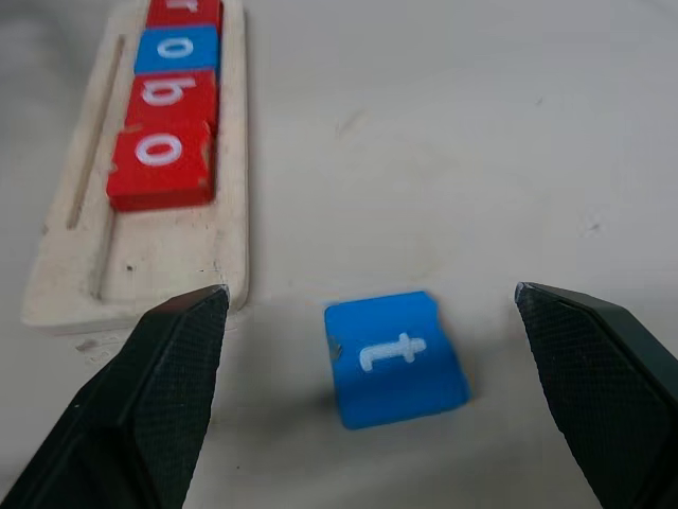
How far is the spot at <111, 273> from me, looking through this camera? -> approx. 117 mm
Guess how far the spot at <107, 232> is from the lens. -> approx. 124 mm
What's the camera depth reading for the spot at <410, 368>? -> approx. 101 mm
